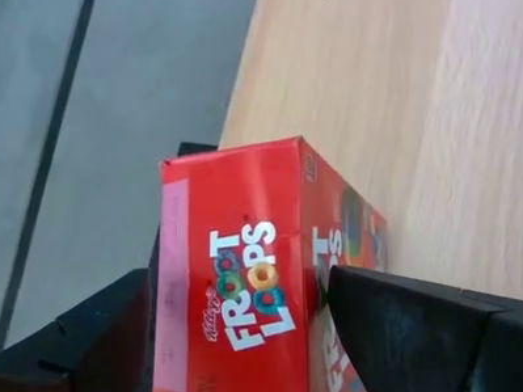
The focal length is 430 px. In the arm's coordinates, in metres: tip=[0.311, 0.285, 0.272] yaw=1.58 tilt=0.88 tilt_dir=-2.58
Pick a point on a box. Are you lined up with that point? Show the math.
Box: at (266, 218)
Spot straight below the gripper: (238, 287)
Gap right in the image ≈ 0.012 m
Gap up in the image ≈ 0.015 m
Image right, in the arm's axes = (cos(yaw), sin(yaw)) = (cos(1.58), sin(1.58)) = (-0.009, 1.000)
Image up, in the arm's axes = (-sin(yaw), cos(yaw)) = (-1.000, -0.009)
Move = gap right · image right + gap up · image up = 0.012 · (-0.009, 1.000) + 0.015 · (-1.000, -0.009) = (-0.015, 0.012) m
Goal = tip + move = (0.311, 0.285) + (-0.015, 0.012) = (0.296, 0.297) m
Length of the move = √((-0.015)² + 0.012²) = 0.019 m
Lined up (within 0.02 m)? 0.019 < 0.02, so yes
